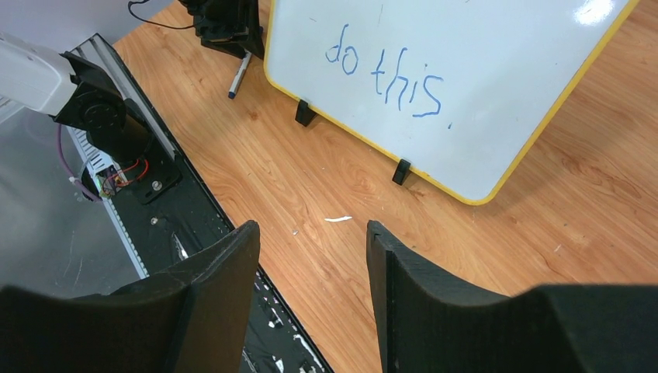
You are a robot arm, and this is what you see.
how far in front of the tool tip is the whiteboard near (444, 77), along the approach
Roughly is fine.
21 cm.
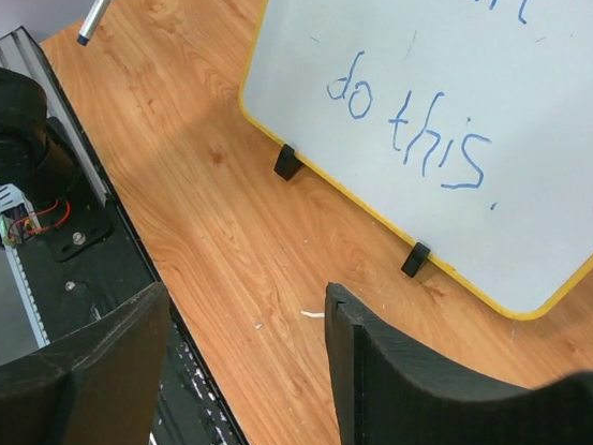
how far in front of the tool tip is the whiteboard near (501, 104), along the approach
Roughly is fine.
19 cm.
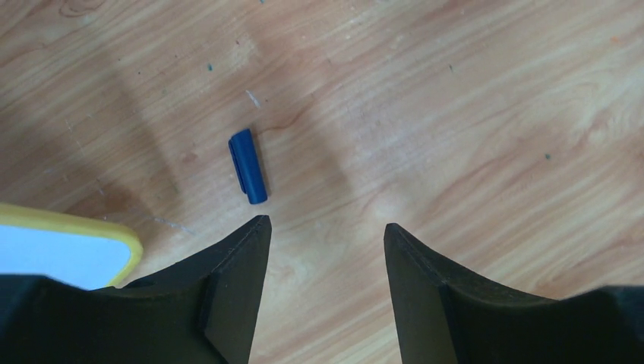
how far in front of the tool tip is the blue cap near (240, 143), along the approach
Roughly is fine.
5 cm.
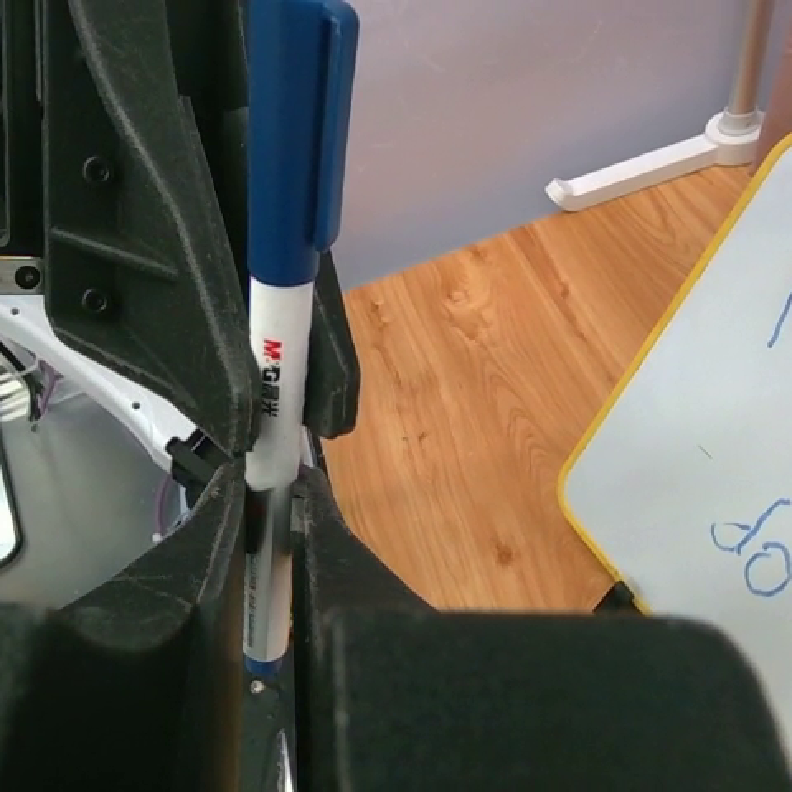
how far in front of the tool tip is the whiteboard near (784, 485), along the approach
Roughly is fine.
12 cm.
